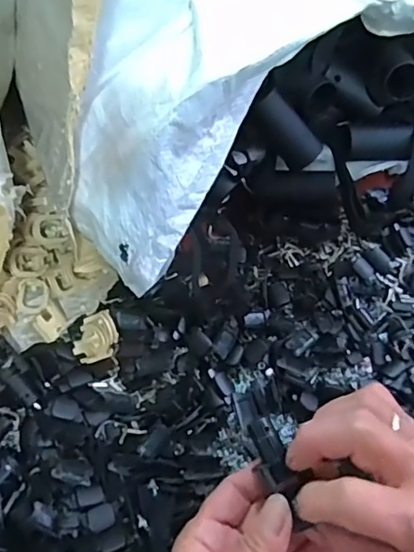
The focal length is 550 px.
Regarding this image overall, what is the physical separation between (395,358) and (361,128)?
194 millimetres

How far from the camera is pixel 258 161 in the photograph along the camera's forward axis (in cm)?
42.0

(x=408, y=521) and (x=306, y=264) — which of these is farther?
(x=306, y=264)

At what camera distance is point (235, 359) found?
1.243ft

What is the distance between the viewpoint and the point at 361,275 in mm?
408

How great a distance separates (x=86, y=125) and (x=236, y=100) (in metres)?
0.102

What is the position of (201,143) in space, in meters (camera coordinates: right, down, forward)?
(-0.004, -0.085, 0.345)

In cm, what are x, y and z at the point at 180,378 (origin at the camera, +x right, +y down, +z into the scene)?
(-1.8, 6.9, 38.3)

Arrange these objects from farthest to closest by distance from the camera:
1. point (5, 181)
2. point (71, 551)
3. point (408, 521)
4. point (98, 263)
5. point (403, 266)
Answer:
point (403, 266)
point (98, 263)
point (71, 551)
point (5, 181)
point (408, 521)

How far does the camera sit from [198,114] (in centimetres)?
32.2

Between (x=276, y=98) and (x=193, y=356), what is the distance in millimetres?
194

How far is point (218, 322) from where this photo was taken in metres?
0.380

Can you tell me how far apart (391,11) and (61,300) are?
1.019 feet

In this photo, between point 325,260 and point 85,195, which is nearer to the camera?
point 85,195

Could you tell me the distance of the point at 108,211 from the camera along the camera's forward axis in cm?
34.3

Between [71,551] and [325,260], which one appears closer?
[71,551]

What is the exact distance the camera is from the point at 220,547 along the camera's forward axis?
28.4 centimetres

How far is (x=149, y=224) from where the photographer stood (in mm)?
345

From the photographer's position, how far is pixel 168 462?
358mm

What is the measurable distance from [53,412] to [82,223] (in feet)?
0.406

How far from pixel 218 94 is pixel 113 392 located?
208mm

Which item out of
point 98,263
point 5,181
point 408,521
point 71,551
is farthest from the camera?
point 98,263

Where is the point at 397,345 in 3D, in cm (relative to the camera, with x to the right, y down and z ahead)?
(13.9, 5.0, 40.3)
